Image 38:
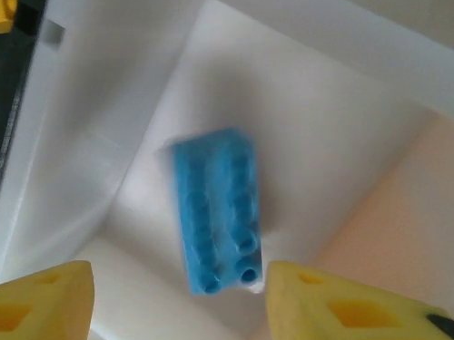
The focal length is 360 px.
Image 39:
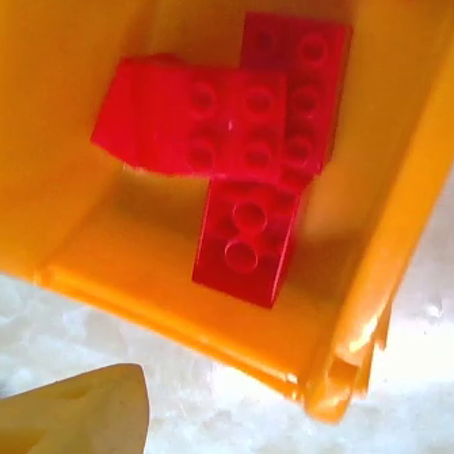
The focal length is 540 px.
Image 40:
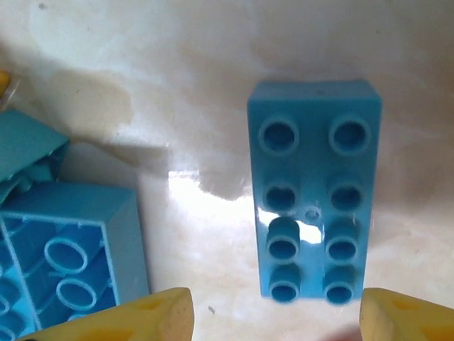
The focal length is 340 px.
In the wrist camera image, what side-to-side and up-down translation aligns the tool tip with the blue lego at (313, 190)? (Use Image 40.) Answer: 1 cm to the right / 3 cm up.
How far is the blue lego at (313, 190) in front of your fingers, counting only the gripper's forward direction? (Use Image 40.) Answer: 1 cm.
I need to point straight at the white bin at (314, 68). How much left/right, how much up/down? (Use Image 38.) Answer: 5 cm to the right / 4 cm up.
